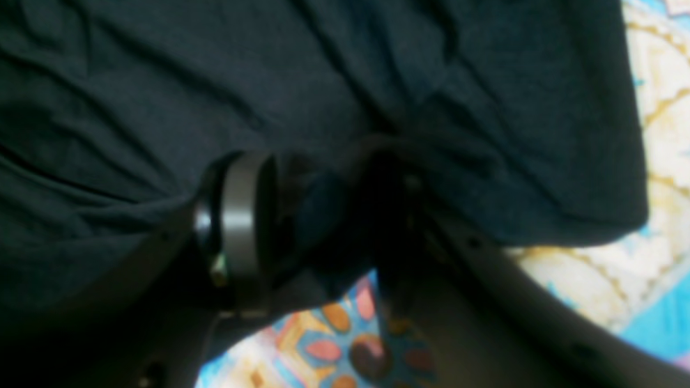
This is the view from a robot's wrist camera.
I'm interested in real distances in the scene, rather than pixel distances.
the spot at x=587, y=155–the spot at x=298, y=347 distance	129 mm
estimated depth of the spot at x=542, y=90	110 mm
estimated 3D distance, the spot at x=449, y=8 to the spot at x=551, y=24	28 mm
